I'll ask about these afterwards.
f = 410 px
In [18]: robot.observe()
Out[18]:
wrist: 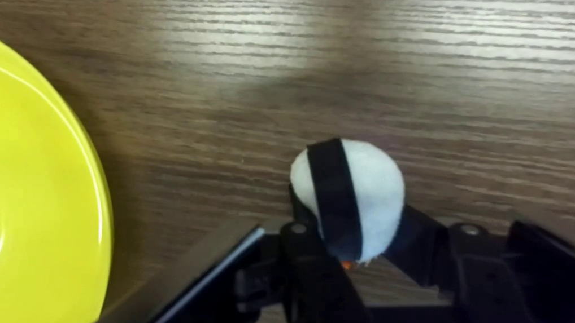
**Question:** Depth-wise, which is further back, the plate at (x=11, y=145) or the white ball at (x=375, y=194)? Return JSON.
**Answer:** {"answer": "plate"}

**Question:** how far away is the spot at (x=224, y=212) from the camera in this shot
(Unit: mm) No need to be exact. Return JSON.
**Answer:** {"answer_mm": 194}

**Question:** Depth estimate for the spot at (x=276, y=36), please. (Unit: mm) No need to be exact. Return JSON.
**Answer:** {"answer_mm": 186}

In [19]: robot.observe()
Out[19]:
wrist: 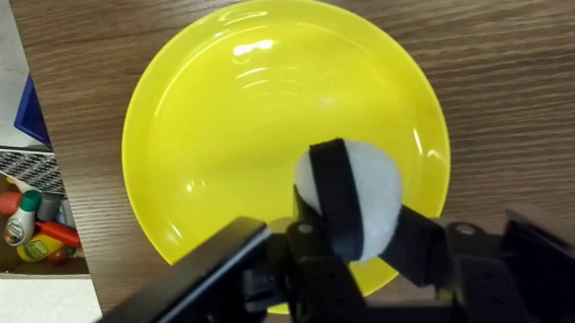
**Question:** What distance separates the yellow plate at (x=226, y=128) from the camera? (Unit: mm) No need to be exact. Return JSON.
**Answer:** {"answer_mm": 261}

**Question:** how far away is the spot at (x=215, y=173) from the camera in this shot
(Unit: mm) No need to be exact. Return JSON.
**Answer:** {"answer_mm": 269}

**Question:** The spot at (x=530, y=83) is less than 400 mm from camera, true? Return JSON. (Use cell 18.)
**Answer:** {"answer": true}

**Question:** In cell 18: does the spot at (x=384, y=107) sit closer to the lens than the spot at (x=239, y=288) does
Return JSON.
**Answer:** {"answer": false}

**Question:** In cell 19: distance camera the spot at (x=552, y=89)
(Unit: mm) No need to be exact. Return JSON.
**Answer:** {"answer_mm": 242}

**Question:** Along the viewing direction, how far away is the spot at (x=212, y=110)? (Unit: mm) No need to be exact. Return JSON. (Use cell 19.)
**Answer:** {"answer_mm": 259}

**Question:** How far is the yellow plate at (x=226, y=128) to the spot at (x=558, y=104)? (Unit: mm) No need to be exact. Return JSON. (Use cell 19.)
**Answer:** {"answer_mm": 195}

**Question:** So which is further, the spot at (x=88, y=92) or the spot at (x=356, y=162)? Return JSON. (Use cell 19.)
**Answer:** {"answer": "spot at (x=88, y=92)"}

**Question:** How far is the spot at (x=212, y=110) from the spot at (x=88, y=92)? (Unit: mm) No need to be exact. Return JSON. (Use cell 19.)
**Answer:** {"answer_mm": 85}

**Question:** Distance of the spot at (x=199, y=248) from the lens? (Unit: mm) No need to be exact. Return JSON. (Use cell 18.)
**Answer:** {"answer_mm": 115}

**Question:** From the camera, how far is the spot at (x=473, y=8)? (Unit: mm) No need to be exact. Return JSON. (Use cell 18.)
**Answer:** {"answer_mm": 176}

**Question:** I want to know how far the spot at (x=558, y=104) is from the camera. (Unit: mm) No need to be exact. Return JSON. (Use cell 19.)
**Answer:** {"answer_mm": 244}

